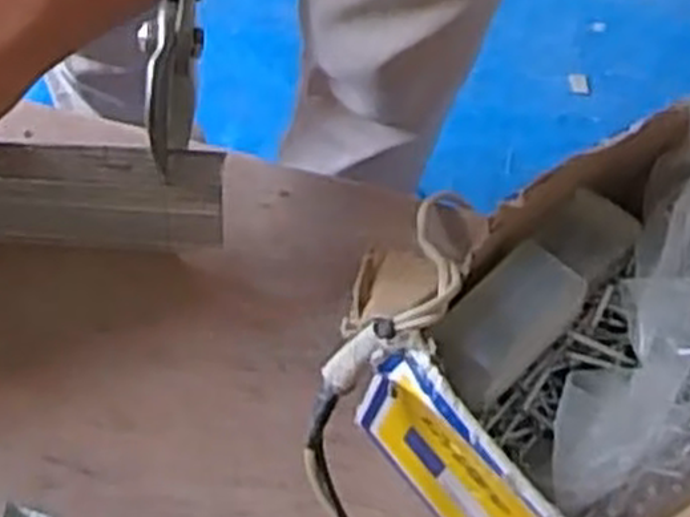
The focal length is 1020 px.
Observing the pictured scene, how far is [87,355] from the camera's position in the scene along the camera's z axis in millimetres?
365

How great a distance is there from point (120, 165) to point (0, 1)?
0.259 feet

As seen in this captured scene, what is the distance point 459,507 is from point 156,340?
123 mm

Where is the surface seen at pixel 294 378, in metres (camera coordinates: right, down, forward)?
(-0.019, 0.043, 0.371)

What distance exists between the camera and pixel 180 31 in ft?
1.154

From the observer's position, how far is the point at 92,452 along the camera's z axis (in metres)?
0.350

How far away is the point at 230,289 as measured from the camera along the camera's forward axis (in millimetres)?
384

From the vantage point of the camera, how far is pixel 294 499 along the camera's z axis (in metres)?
0.350

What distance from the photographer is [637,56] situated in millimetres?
1377

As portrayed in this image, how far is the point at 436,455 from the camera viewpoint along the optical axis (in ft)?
1.056

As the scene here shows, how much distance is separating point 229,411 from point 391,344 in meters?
0.094

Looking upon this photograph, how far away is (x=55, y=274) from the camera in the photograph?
0.379 metres

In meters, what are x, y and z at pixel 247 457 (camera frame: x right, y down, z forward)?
(-0.035, 0.069, 0.356)

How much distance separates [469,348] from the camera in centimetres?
32.2

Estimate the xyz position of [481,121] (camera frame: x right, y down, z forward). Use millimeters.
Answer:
(169, -174, 1302)
